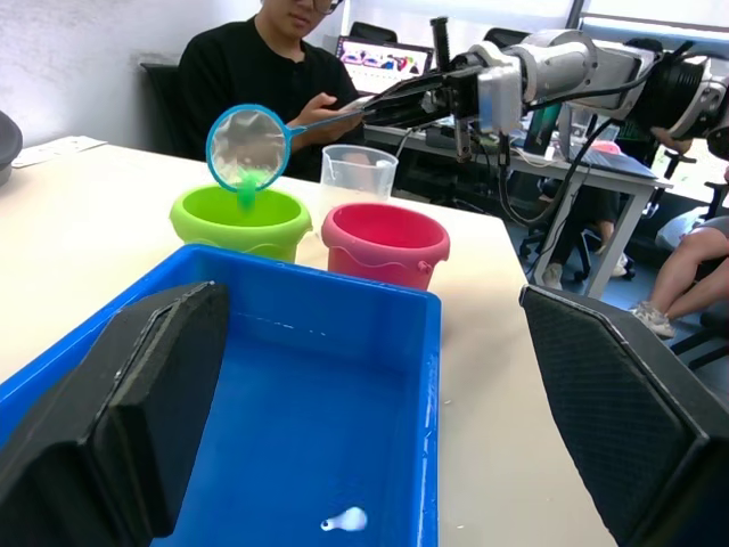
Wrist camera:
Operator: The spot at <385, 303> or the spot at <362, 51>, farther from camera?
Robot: The spot at <362, 51>.
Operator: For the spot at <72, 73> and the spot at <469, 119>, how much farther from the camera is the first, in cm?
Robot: 39.9 cm.
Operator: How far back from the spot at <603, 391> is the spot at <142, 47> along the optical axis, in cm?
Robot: 84.3 cm.
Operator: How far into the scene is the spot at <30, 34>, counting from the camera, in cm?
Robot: 69.1 cm.
